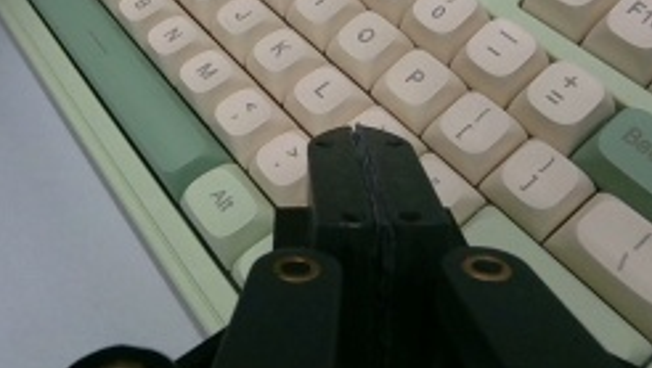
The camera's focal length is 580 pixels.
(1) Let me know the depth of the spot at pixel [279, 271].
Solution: 70 mm.
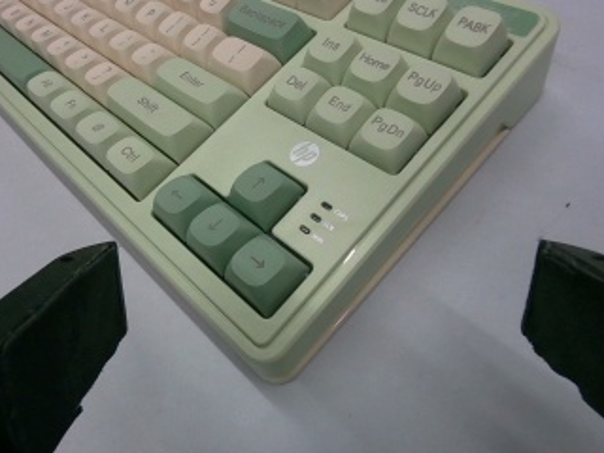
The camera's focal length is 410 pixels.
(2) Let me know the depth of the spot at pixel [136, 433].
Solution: 121 mm.
